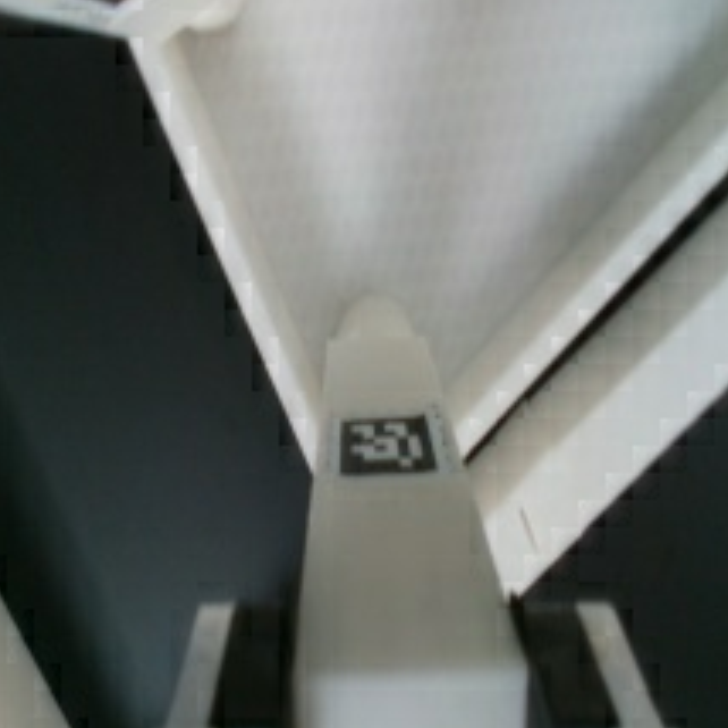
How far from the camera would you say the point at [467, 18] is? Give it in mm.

185 mm

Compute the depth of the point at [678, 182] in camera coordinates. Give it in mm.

183 mm

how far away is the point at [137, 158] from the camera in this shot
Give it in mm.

194 mm

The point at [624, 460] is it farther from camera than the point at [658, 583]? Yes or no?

no

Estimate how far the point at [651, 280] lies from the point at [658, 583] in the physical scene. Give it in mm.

72 mm

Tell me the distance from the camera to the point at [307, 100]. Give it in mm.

189 mm

